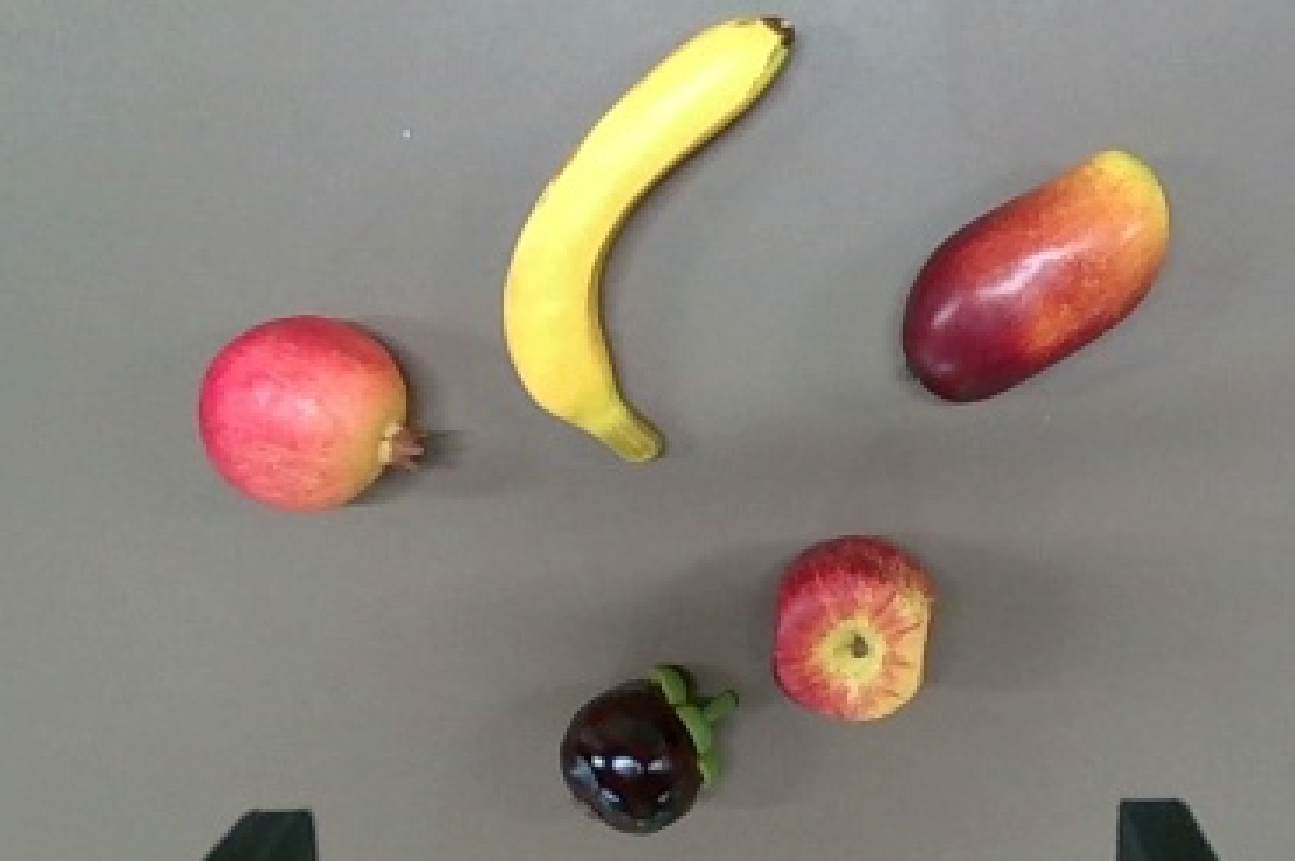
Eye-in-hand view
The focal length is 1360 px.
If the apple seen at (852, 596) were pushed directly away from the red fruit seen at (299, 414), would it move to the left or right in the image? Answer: right
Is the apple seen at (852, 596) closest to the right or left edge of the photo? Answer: right
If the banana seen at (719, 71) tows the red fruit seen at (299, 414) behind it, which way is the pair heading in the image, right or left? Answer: right
